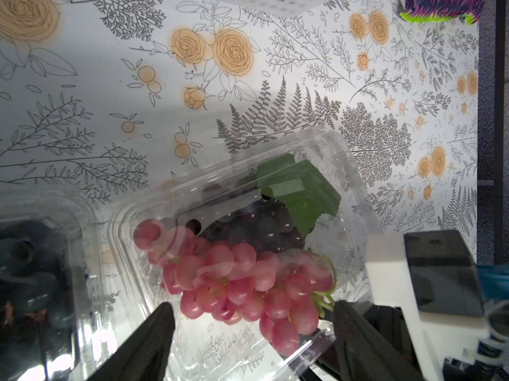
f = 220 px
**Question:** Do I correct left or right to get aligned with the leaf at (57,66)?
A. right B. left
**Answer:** B

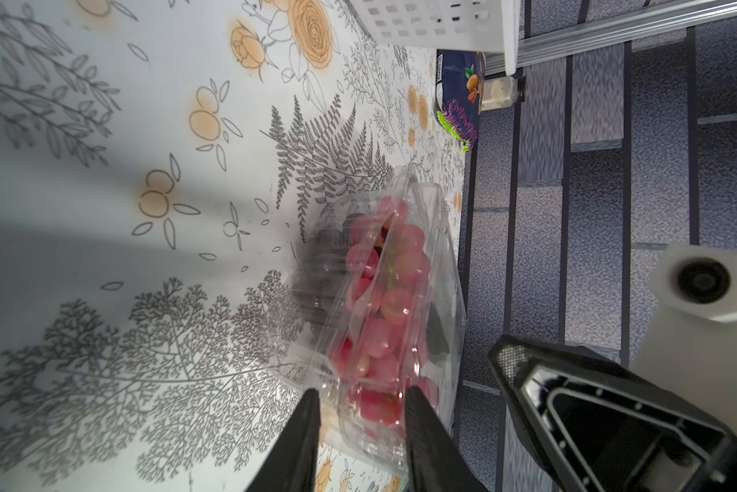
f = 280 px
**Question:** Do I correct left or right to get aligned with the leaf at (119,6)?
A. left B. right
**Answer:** A

